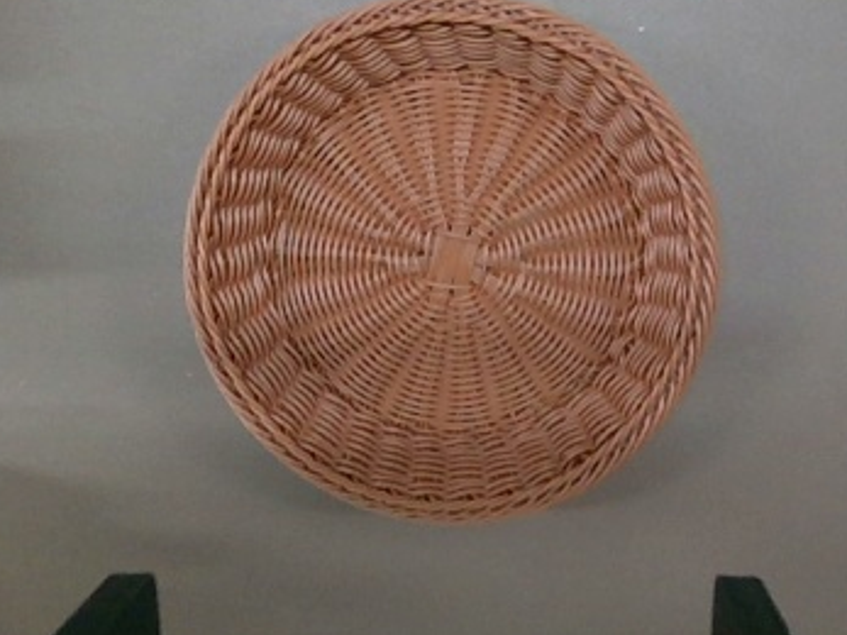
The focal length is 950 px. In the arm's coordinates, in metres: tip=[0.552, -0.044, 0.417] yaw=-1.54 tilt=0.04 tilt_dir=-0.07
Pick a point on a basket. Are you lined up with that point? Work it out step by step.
Basket: pixel (452, 255)
Going straight down, the gripper lands at: (488, 288)
Offset right in the image ≈ -0.020 m
Offset up in the image ≈ 0.020 m
Image right, in the arm's axes = (cos(yaw), sin(yaw)) = (cos(-1.54), sin(-1.54)) = (0.031, -1.000)
Image up, in the arm's axes = (-sin(yaw), cos(yaw)) = (1.000, 0.031)
Move = offset right × image right + offset up × image up = -0.020 × (0.031, -1.000) + 0.020 × (1.000, 0.031) = (0.019, 0.021) m
New position = tip + move = (0.552, -0.044) + (0.019, 0.021) = (0.571, -0.023) m
Distance to move = √(0.019² + 0.021²) = 0.028 m
Lined up (within 0.02 m)? 0.028 ≥ 0.02, so no
